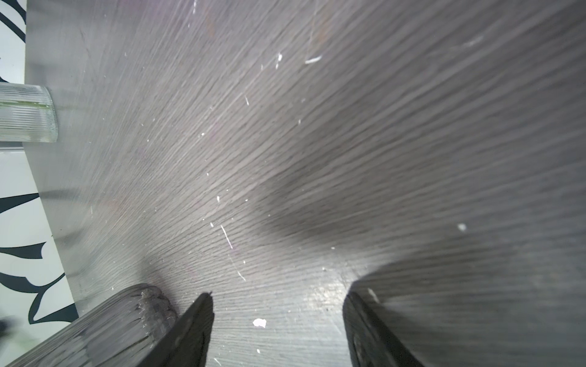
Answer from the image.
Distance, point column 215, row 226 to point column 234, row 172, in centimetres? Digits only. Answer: 4.3
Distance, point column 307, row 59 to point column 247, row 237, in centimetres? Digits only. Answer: 9.7
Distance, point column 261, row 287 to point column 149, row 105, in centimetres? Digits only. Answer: 16.3
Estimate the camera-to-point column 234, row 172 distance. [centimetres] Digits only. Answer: 12.7
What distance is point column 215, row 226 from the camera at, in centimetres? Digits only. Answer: 14.6
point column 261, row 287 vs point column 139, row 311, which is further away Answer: point column 139, row 311
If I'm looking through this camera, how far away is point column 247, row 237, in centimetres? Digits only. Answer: 13.0
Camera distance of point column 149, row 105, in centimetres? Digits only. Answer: 17.2
